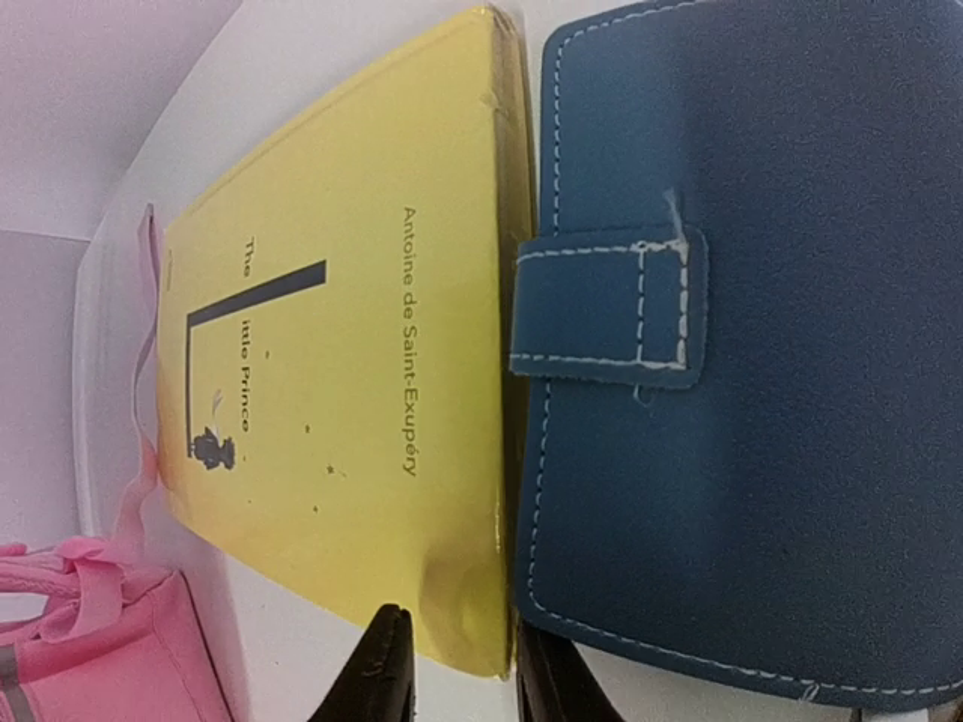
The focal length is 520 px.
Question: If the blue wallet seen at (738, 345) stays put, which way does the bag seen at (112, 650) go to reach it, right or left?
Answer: Right

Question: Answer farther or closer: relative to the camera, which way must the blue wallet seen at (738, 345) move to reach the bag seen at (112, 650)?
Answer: Farther

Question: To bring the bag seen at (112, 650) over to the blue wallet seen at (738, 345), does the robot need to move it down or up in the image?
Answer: Up

